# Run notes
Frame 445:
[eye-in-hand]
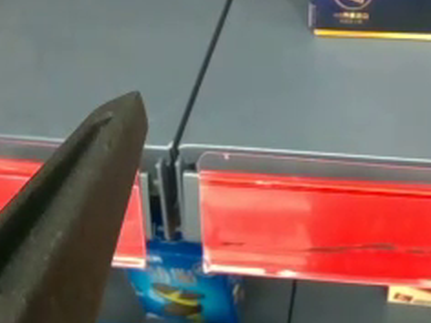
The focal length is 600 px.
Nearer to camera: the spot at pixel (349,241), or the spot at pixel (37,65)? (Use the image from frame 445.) spot at pixel (349,241)
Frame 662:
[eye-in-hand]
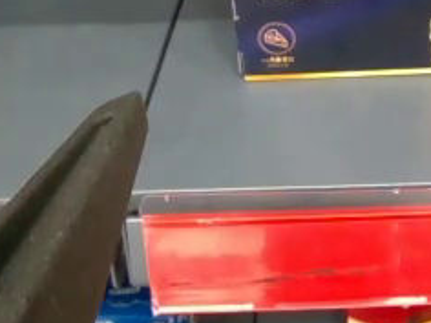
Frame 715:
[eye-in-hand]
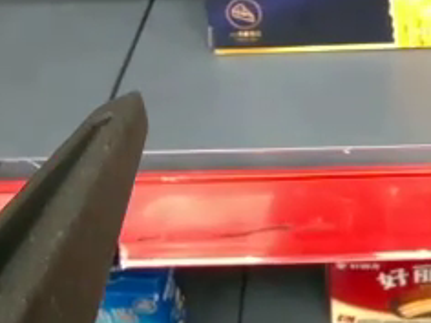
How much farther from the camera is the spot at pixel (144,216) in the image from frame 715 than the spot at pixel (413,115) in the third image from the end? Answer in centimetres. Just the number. 3.7
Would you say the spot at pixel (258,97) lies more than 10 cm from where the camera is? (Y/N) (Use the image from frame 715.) Y.
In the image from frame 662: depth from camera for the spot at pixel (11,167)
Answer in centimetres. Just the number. 26.8
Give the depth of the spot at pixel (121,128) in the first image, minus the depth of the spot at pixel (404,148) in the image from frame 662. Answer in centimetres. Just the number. -12.7
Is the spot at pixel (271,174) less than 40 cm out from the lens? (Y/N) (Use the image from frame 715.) Y.
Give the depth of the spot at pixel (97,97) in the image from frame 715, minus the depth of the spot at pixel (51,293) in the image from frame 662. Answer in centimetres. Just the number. 21.1
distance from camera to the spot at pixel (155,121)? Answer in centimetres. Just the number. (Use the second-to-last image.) 28.1
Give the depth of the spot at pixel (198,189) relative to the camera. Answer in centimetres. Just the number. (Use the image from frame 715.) 25.3
